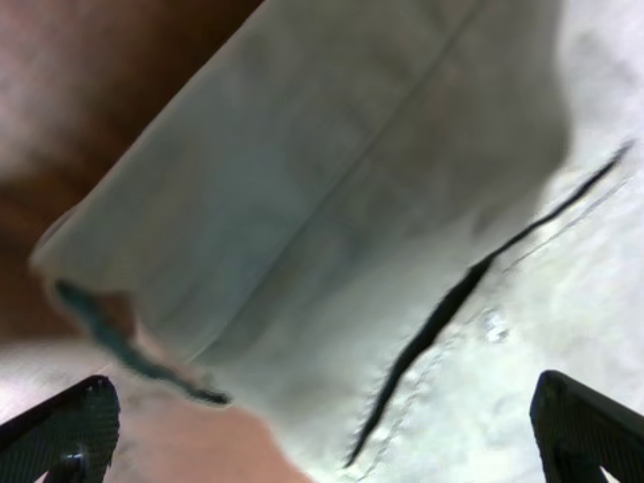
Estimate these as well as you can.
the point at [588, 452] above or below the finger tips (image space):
below
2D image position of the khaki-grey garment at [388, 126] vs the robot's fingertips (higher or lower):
higher
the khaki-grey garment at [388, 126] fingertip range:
73mm
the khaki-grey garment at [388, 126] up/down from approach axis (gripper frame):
48mm up
